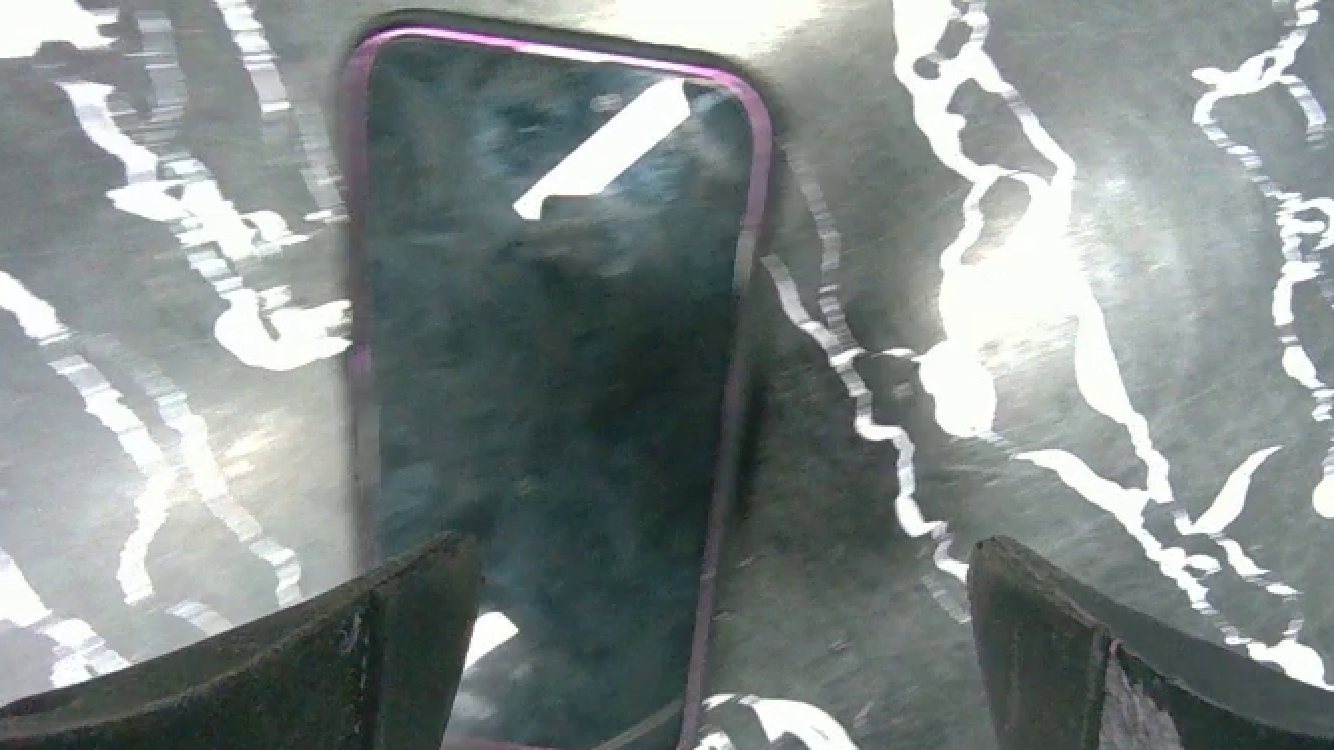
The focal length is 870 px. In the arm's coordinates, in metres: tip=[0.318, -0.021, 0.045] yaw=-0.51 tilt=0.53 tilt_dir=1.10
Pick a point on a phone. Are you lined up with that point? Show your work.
Phone: pixel (560, 153)
Where the gripper would land: (730, 480)
Error right in the picture ~ -0.029 m
Error up in the picture ~ 0.065 m
Picture right, in the arm's axes = (cos(yaw), sin(yaw)) = (cos(-0.51), sin(-0.51)) = (0.873, -0.488)
Picture up, in the arm's axes = (-sin(yaw), cos(yaw)) = (0.488, 0.873)
Move = error right * picture right + error up * picture up = -0.029 * (0.873, -0.488) + 0.065 * (0.488, 0.873) = (0.006, 0.071) m
Target = tip + move = (0.318, -0.021) + (0.006, 0.071) = (0.324, 0.050) m
Distance to move = sqrt(0.006**2 + 0.071**2) = 0.071 m
Lined up (within 0.02 m)? 0.071 >= 0.02, so no
